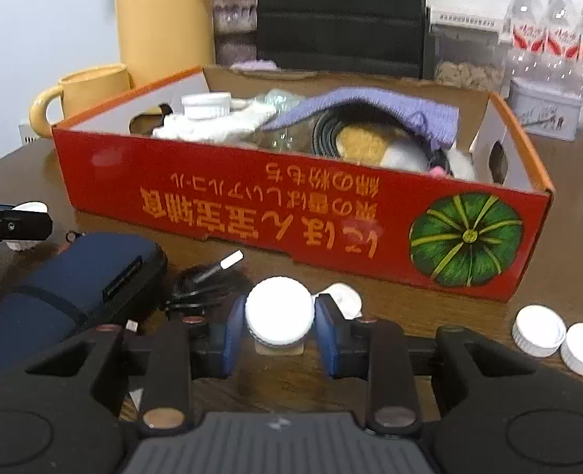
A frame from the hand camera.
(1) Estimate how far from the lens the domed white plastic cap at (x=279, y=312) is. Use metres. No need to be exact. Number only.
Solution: 0.13
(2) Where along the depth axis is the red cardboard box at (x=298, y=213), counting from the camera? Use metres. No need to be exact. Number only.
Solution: 0.21
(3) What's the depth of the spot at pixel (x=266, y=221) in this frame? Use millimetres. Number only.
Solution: 223
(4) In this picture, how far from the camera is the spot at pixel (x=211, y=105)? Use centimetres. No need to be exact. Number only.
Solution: 29
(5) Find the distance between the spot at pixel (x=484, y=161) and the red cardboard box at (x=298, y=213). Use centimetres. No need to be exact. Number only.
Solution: 20
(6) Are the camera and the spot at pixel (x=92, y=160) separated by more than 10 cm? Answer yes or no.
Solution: yes
